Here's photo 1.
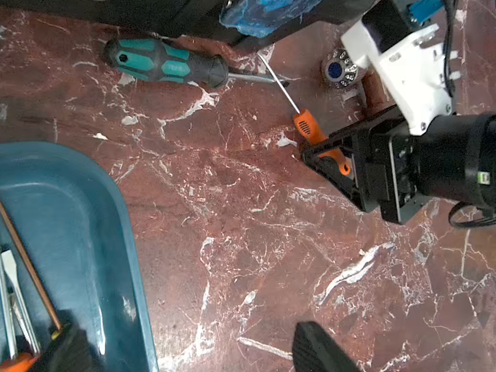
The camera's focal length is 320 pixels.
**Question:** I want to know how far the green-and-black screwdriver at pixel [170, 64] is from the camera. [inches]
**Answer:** 9.0 inches.

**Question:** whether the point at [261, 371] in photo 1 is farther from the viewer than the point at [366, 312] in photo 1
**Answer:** Nope.

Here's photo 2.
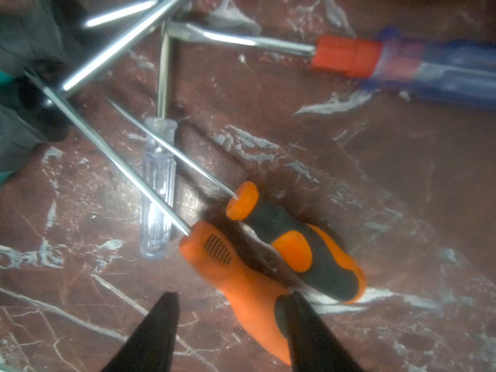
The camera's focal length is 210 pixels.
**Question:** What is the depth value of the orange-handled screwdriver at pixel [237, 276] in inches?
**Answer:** 4.3 inches.

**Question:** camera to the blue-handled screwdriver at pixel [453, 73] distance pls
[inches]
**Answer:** 3.3 inches.

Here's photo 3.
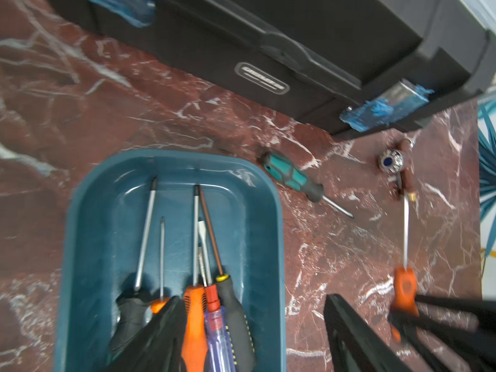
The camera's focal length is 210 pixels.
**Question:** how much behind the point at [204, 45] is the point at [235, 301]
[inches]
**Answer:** 1.3 inches.

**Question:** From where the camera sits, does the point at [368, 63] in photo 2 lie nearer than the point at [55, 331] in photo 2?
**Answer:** Yep.

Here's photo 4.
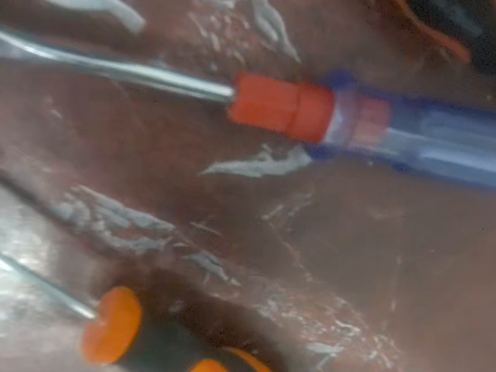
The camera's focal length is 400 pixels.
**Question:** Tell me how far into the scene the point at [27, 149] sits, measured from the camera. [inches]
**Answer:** 3.9 inches.

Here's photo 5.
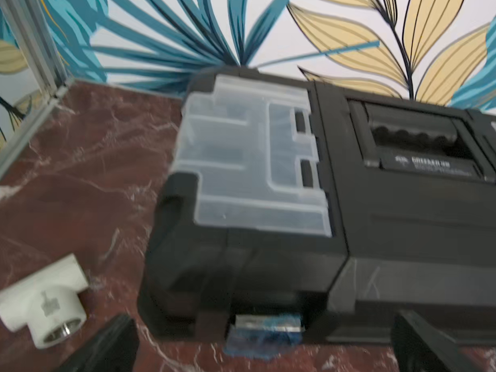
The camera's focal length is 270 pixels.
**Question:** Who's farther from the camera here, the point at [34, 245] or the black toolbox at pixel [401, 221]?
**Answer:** The point at [34, 245].

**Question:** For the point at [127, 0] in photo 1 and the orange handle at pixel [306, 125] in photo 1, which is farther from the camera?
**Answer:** The orange handle at pixel [306, 125] in photo 1.

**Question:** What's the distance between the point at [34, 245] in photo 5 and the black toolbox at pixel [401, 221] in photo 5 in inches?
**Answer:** 14.1 inches.

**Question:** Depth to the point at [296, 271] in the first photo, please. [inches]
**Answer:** 13.1 inches.

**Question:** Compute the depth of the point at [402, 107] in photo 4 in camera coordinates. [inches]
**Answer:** 4.2 inches.

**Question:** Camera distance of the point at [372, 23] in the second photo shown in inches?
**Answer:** 3.6 inches.

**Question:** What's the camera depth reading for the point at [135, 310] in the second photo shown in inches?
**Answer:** 5.9 inches.

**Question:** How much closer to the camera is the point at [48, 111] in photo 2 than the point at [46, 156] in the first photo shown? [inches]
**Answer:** 2.4 inches.

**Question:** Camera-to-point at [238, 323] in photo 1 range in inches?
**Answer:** 11.6 inches.

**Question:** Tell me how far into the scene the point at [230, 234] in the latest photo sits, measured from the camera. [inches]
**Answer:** 5.8 inches.

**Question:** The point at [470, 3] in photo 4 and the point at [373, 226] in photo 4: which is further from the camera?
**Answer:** The point at [373, 226] in photo 4.

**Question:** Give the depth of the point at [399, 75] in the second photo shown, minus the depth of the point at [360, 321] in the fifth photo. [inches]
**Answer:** -3.9 inches.

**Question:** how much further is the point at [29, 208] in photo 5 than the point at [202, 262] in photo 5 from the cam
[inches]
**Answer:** 7.2 inches.

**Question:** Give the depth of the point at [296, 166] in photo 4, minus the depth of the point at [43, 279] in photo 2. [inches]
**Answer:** -1.1 inches.

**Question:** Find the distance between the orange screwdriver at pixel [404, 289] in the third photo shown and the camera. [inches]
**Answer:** 7.6 inches.

